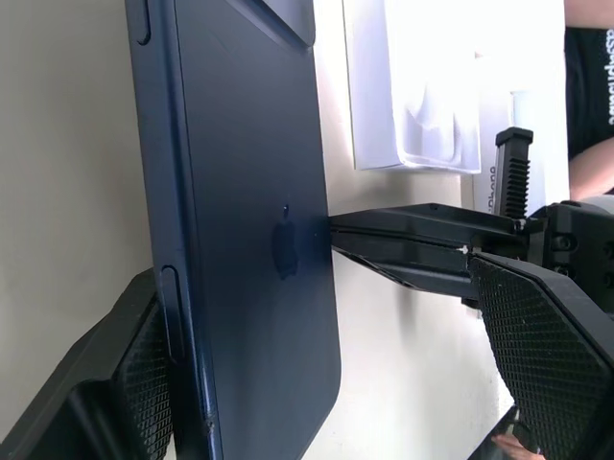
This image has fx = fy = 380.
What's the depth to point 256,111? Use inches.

3.7 in

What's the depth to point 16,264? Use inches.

2.9 in

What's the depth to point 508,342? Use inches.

3.2 in

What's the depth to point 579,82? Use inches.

31.4 in

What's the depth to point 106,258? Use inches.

3.4 in

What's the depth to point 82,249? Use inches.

3.3 in

